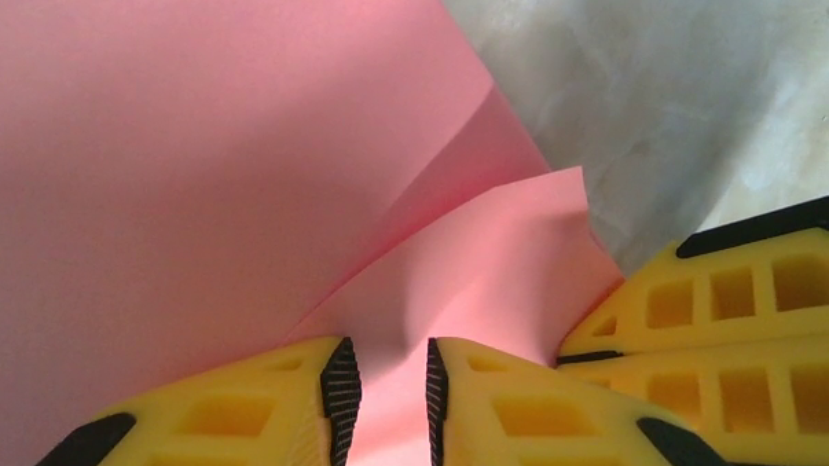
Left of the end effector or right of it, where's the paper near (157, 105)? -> Left.
